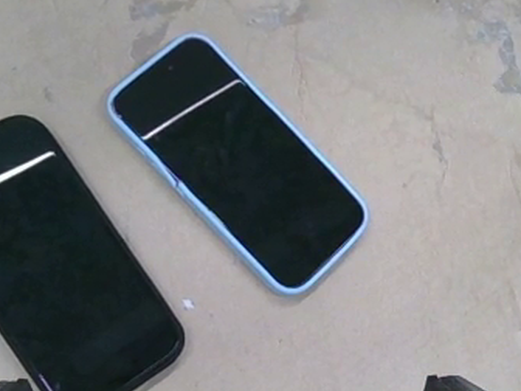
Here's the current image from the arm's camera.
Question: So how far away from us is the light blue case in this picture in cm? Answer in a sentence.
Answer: The camera is 35.7 centimeters from the light blue case.

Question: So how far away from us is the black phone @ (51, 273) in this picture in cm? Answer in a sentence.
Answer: The camera is 33.2 centimeters from the black phone @ (51, 273).

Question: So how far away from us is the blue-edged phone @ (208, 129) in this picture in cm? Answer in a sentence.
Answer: The camera is 36.9 centimeters from the blue-edged phone @ (208, 129).

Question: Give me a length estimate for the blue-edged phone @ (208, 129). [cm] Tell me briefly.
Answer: 15.2 centimeters, roughly.

